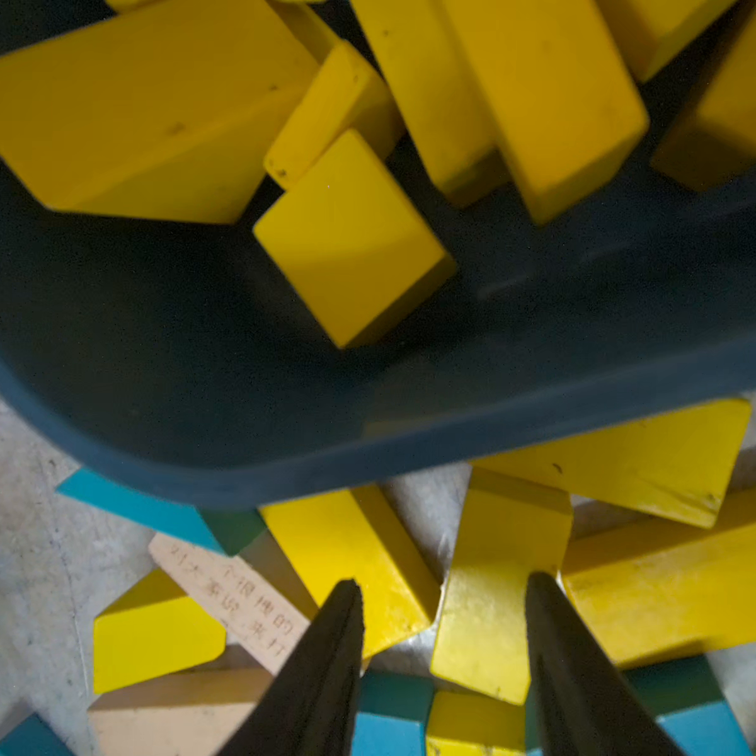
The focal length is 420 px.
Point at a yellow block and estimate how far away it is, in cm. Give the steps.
Pixel: (499, 543)
Edge pixels: (471, 688), (527, 481)
Size in pixels = √((527 − 471)² + (688 − 481)²) = 214 px
Actual size ≈ 5.2 cm
Distance = focal length × actual size / size in pixels = 420 × 5.2 / 214 = 10.2 cm
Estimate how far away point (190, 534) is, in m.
0.11
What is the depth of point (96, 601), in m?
0.16
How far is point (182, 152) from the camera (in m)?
0.08
